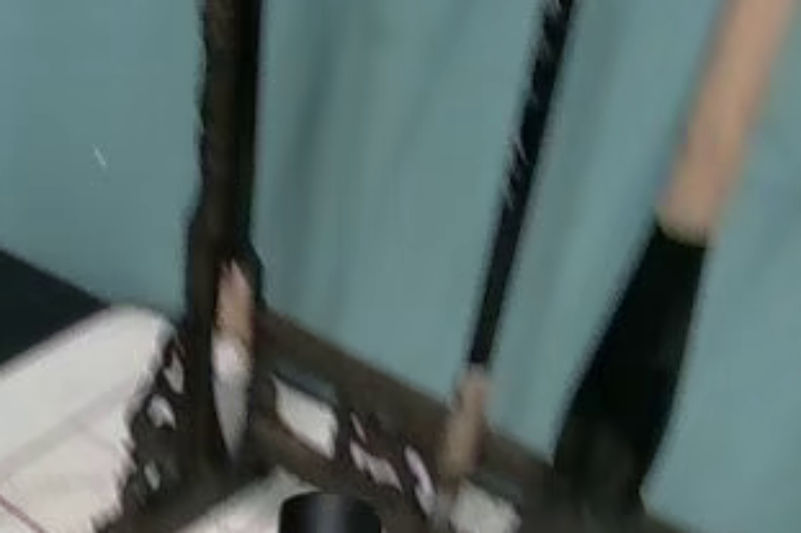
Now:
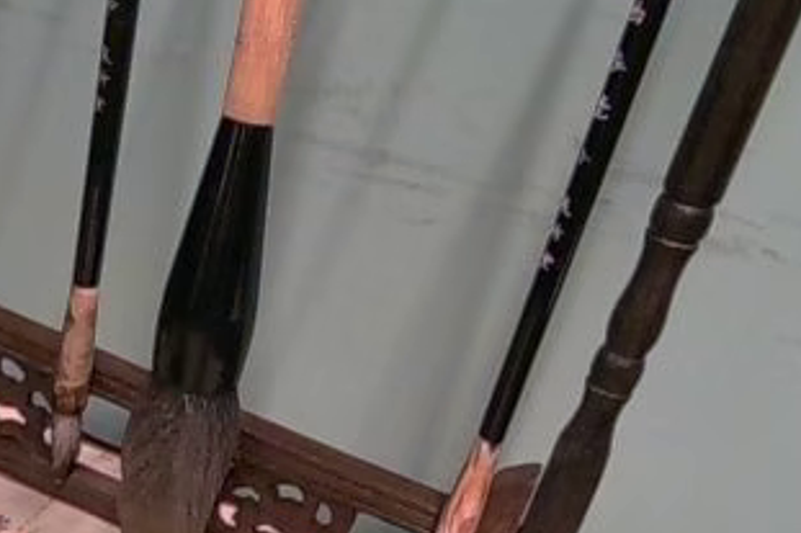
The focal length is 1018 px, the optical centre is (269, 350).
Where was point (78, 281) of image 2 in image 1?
[470, 364]
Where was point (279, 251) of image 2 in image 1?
hidden
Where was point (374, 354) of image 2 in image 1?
[781, 415]
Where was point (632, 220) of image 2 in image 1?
out of view
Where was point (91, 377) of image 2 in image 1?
[478, 462]
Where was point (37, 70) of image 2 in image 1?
[416, 99]
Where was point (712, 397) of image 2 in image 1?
out of view
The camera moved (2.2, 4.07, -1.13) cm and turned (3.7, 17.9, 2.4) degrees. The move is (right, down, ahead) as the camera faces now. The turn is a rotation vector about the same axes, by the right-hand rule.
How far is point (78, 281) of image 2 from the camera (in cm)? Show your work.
In image 1: (470, 364)
Lens distortion: small
Without the rotation = (470, 364) rotated by (-3.7, -17.9, -2.4) degrees = (151, 428)
Disparity in y = 428 - 281 = 147 px
Pixels from centre = 428 - 350 = 78 px
Depth = (focal length * move down - pixels from centre * move ahead) / disparity = (1018 * 4.07 - 78 * (-1.13)) / 147 = (4143.26 - (-88.14)) / 147 = 4231.4 / 147 = 28.8 cm
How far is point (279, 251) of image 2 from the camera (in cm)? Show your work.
In image 1: hidden, so can't triangulate
Depth by eye: about 39.8 cm
